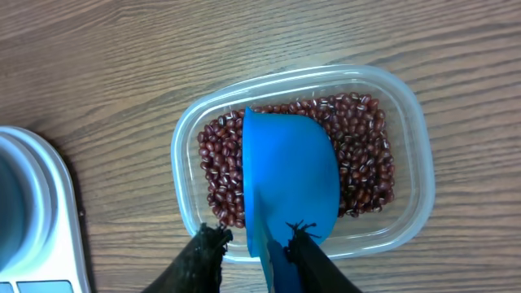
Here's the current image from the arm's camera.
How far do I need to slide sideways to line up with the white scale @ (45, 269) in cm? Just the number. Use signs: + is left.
+21.4
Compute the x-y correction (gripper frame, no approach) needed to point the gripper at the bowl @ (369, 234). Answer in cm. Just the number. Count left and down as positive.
[-6.9, +4.7]
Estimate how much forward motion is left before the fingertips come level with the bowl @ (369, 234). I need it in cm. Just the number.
5.4
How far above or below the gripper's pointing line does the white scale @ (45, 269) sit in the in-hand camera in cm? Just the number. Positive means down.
+15.3
